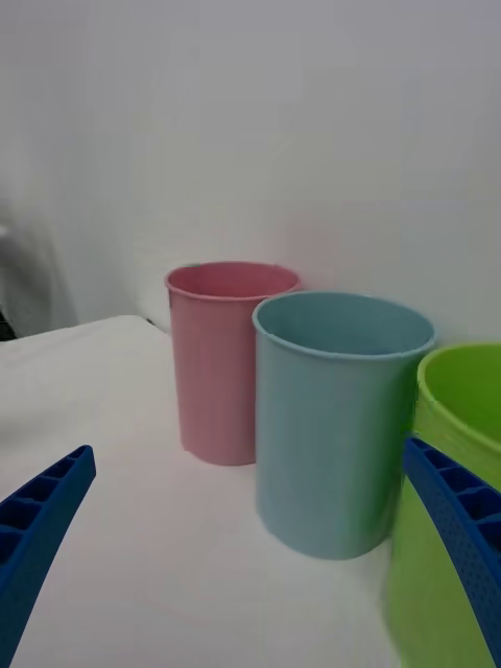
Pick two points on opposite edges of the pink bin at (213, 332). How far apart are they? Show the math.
Physical size ≈ 26.7 cm
Opposite edges: (230, 262), (250, 462)
Apparent size = √((250 - 230)² + (462 - 262)²) = 201 px
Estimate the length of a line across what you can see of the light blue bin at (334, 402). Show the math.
Physical size ≈ 26.6 cm
Opposite edges: (343, 293), (343, 557)
Apparent size = 557 - 293 = 264 px
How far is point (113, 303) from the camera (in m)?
1.13
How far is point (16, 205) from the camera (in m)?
1.74
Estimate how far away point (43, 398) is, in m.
0.64
